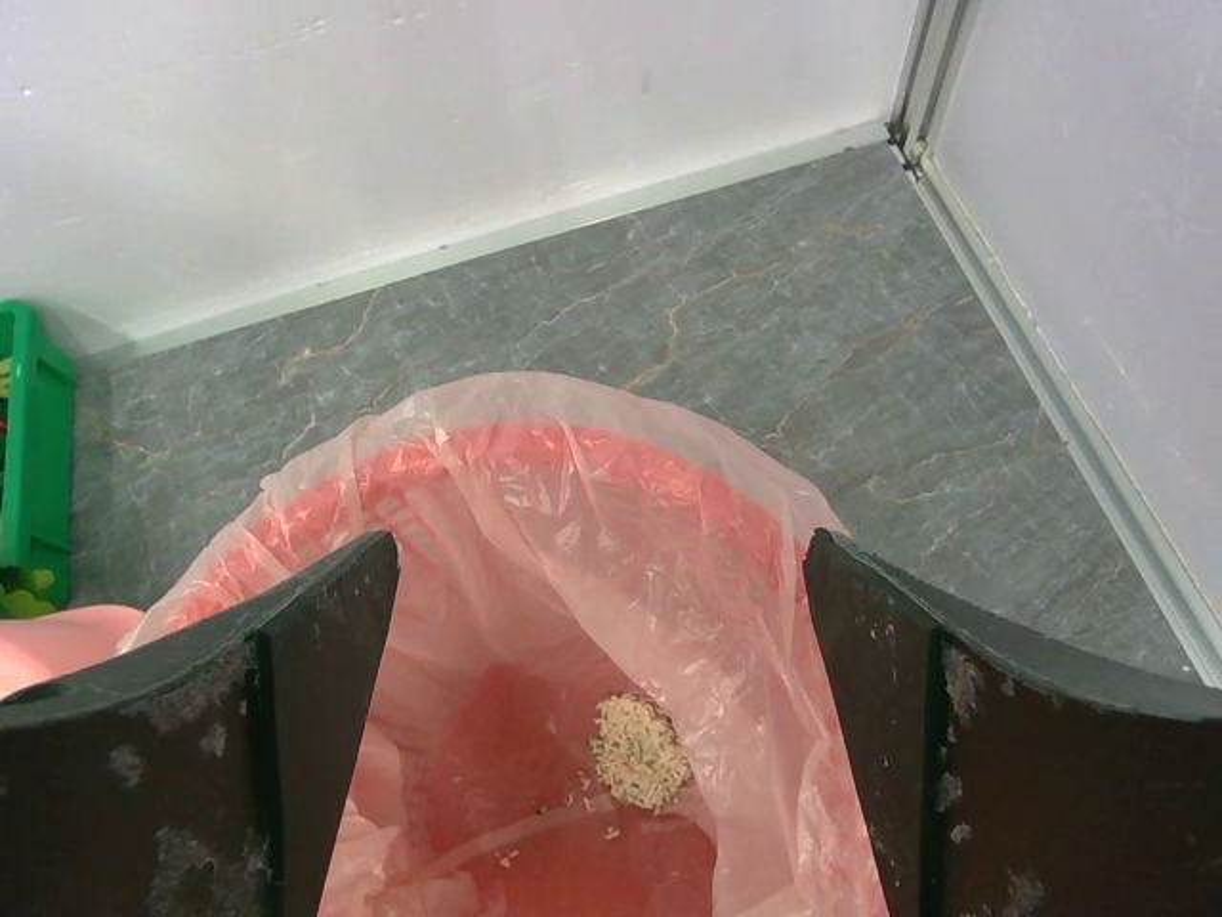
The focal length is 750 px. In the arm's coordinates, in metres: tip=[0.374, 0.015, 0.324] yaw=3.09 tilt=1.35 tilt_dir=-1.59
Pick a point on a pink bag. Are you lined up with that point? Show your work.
Pink bag: at (600, 543)
Spot straight below the gripper: (660, 685)
Error right in the picture ~ -0.016 m
Error up in the picture ~ 0.042 m
Picture right, in the arm's axes = (cos(yaw), sin(yaw)) = (cos(3.09), sin(3.09)) = (-0.999, 0.052)
Picture up, in the arm's axes = (-sin(yaw), cos(yaw)) = (-0.052, -0.999)
Move = error right * picture right + error up * picture up = -0.016 * (-0.999, 0.052) + 0.042 * (-0.052, -0.999) = (0.014, -0.043) m
Target = tip + move = (0.374, 0.015) + (0.014, -0.043) = (0.388, -0.028) m
Length of the move = sqrt(0.014**2 + (-0.043)**2) = 0.045 m
Lined up (within 0.02 m)? 0.045 >= 0.02, so no
